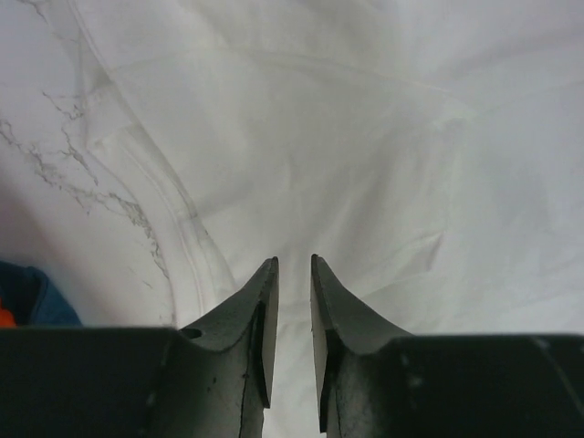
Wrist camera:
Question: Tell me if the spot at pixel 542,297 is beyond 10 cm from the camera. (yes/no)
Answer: yes

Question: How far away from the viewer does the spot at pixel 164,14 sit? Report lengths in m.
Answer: roughly 0.200 m

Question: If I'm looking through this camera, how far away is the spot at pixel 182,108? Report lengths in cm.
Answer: roughly 21.0 cm

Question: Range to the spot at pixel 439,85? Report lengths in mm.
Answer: roughly 213 mm

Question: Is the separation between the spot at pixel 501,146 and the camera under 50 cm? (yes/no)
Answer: yes

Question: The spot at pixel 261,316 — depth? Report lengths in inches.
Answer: roughly 3.4 in

